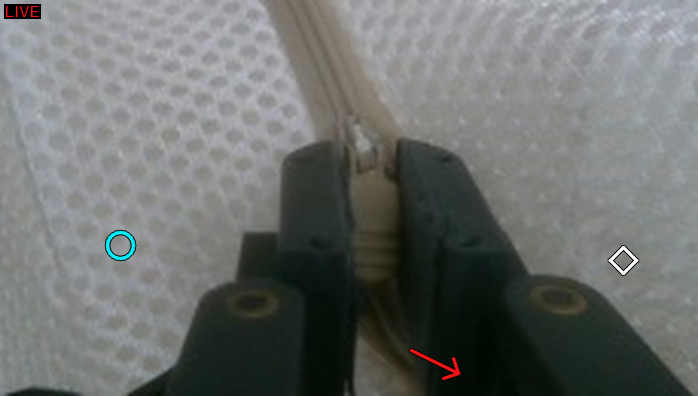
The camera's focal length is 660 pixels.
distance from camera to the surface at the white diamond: 10cm.
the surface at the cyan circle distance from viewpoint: 10cm.
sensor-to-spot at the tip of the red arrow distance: 8cm.
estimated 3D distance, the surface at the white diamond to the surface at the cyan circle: 7cm.
